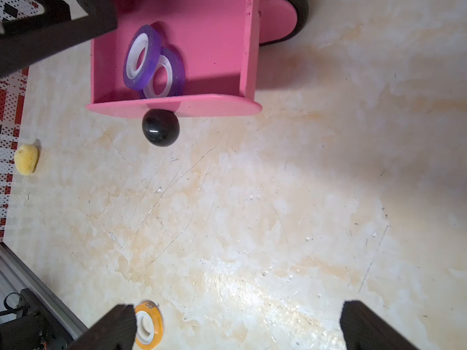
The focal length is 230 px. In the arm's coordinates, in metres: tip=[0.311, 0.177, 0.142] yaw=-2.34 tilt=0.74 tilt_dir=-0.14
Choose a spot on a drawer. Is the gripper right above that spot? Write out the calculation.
Drawer: pixel (217, 48)
Going straight down, the gripper lands at: (302, 266)
Error right in the image ≈ -0.046 m
Error up in the image ≈ 0.170 m
Image right, in the arm's axes = (cos(yaw), sin(yaw)) = (cos(-2.34), sin(-2.34)) = (-0.696, -0.718)
Image up, in the arm's axes = (-sin(yaw), cos(yaw)) = (0.718, -0.696)
Move = error right × image right + error up × image up = -0.046 × (-0.696, -0.718) + 0.170 × (0.718, -0.696) = (0.154, -0.085) m
Target = tip + move = (0.311, 0.177) + (0.154, -0.085) = (0.465, 0.092) m
Length of the move = √(0.154² + (-0.085)²) = 0.176 m
Lined up (within 0.02 m)? 0.176 ≥ 0.02, so no
